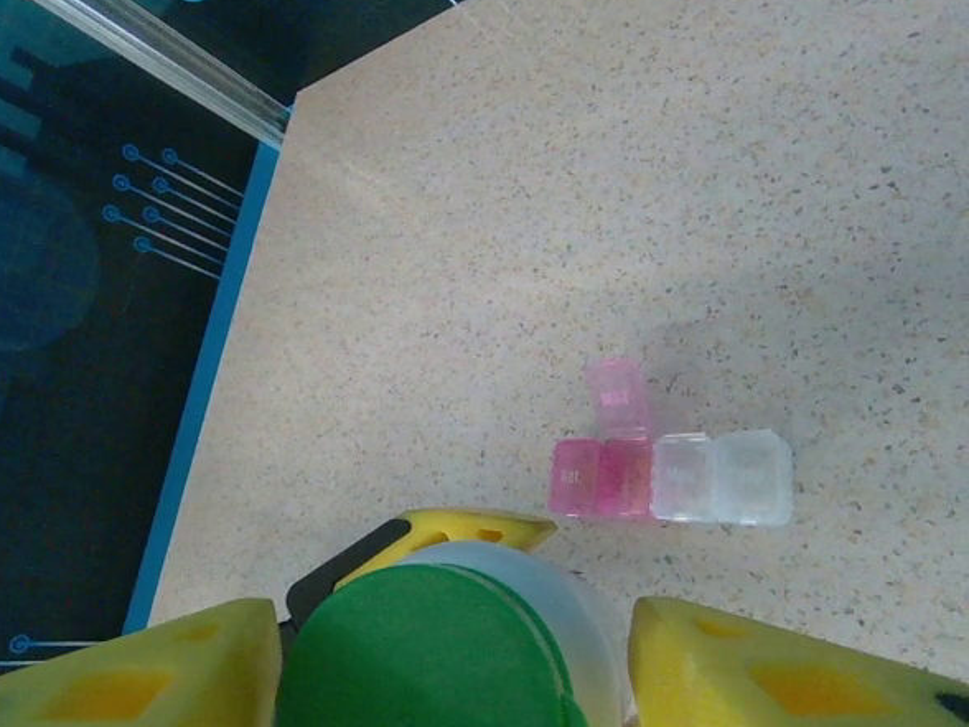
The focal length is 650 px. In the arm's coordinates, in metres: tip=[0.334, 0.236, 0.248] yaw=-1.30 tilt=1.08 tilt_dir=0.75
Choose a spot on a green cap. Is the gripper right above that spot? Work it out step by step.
Green cap: at (425, 673)
Spot straight below the gripper: (453, 630)
Gap right in the image ≈ 0.006 m, after correcting for the viewing angle (in raw pixels, the point is left of the landing spot)
Gap up in the image ≈ -0.006 m
Image right, in the arm's axes = (cos(yaw), sin(yaw)) = (cos(-1.30), sin(-1.30)) = (0.267, -0.964)
Image up, in the arm's axes = (-sin(yaw), cos(yaw)) = (0.964, 0.267)
Move = gap right * image right + gap up * image up = 0.006 * (0.267, -0.964) + (-0.006) * (0.964, 0.267) = (-0.004, -0.007) m
Goal = tip + move = (0.334, 0.236) + (-0.004, -0.007) = (0.330, 0.229) m
Length of the move = sqrt((-0.004)^2 + (-0.007)^2) = 0.008 m
Lined up (within 0.02 m)? 0.008 < 0.02, so yes
